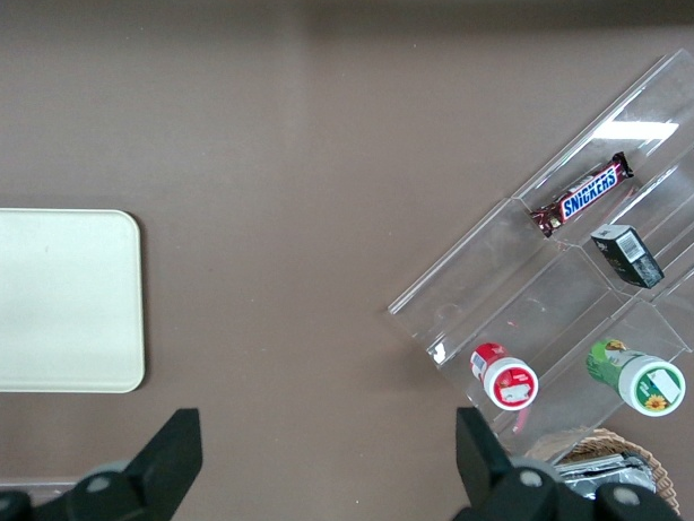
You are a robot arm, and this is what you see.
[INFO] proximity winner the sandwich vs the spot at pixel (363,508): sandwich not visible
